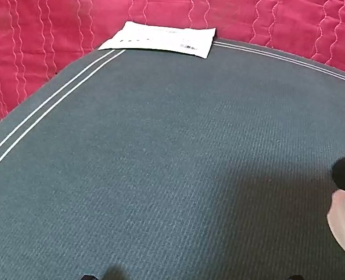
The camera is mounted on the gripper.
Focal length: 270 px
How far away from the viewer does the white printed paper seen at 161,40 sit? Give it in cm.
37 centimeters.

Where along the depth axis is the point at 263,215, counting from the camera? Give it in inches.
6 inches.

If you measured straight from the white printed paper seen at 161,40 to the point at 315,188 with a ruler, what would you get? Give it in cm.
29 centimeters.

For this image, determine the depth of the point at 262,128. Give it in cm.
22 centimeters.

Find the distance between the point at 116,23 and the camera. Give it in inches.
18 inches.

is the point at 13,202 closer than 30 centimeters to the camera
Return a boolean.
True

